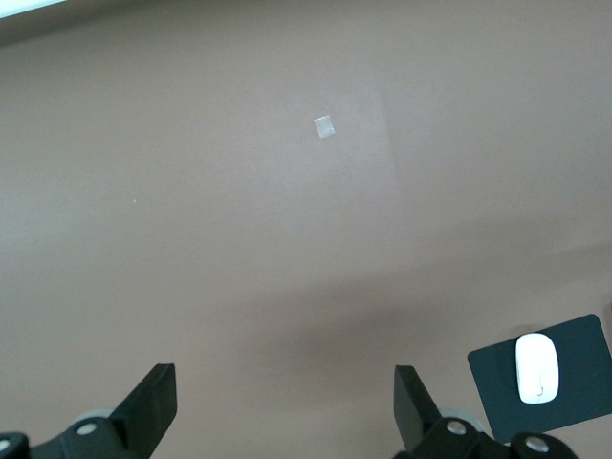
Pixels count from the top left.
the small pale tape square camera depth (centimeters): 56.7
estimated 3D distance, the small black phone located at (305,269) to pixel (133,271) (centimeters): Not in frame.
